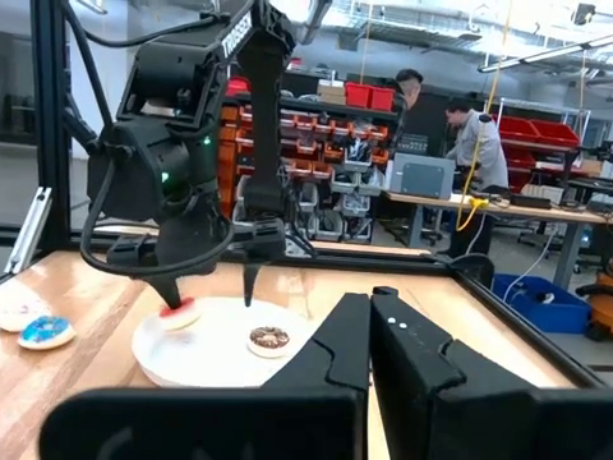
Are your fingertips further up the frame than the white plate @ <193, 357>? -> Yes.
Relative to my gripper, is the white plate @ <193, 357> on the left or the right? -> Left, no doubt.
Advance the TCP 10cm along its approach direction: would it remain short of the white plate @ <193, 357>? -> Yes
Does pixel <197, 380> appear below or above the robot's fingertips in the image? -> Pixel <197, 380> appears below the robot's fingertips in the image.
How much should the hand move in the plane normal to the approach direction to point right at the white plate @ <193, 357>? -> Move the gripper 15.0cm left and 21.4cm down.
